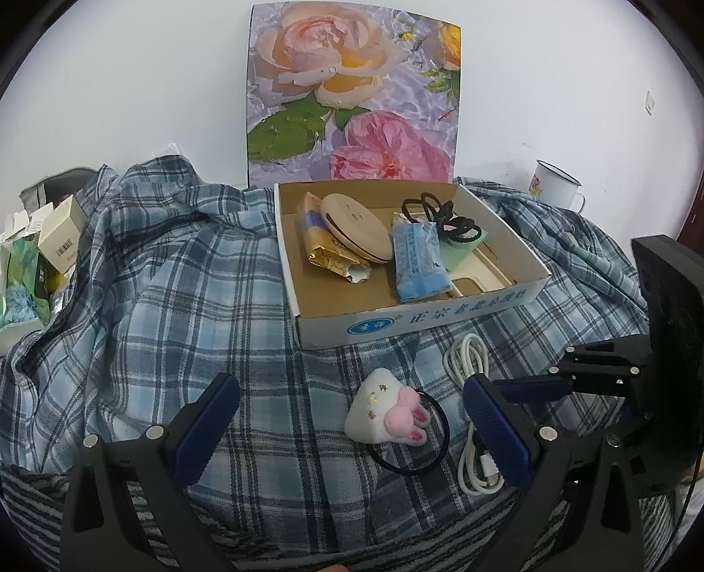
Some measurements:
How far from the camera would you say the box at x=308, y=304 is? Approx. 0.205 metres
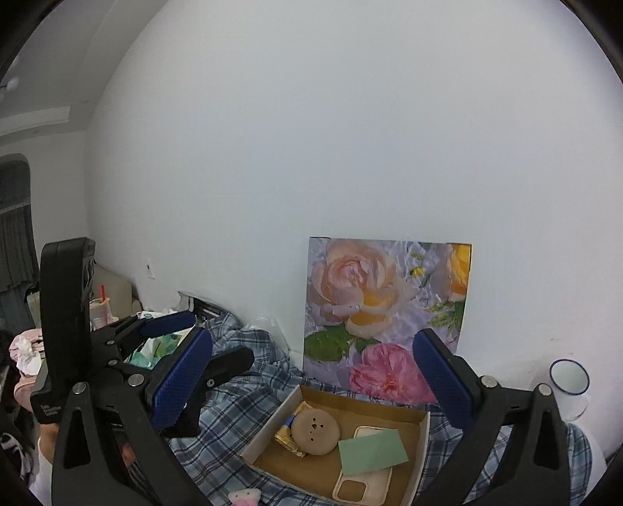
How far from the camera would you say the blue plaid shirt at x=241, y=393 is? Approx. 0.397 metres
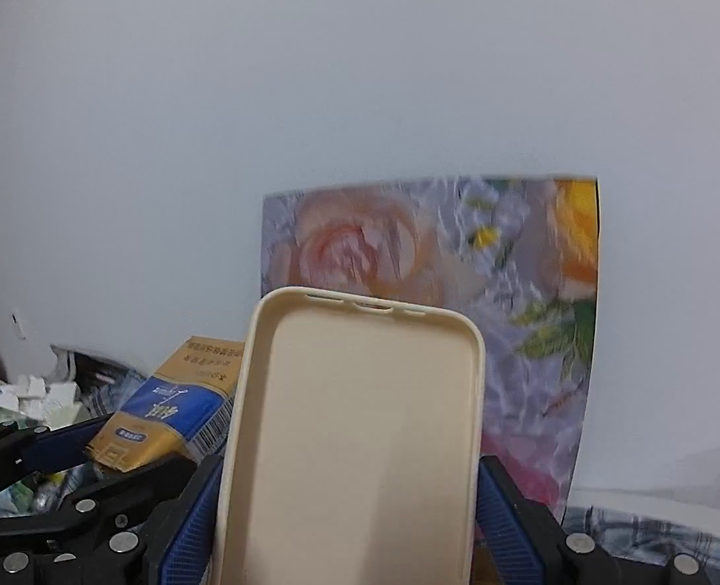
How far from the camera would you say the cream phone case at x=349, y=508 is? Approx. 0.097 metres
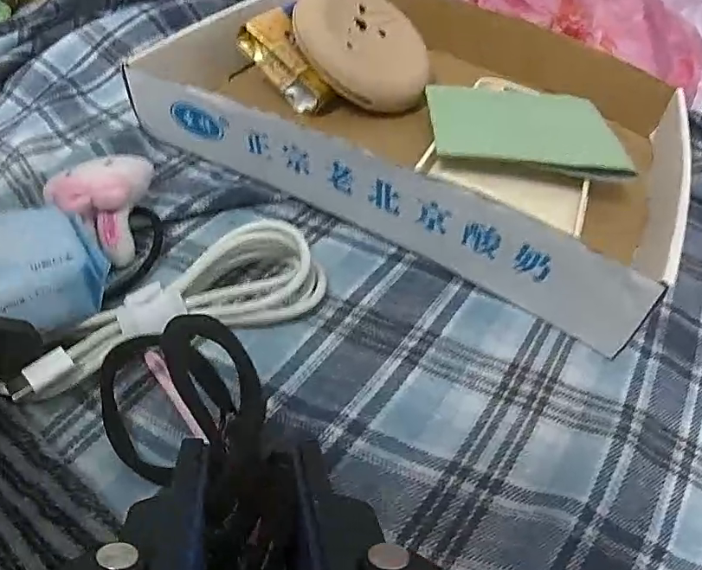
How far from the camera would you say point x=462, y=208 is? Approx. 0.169 metres
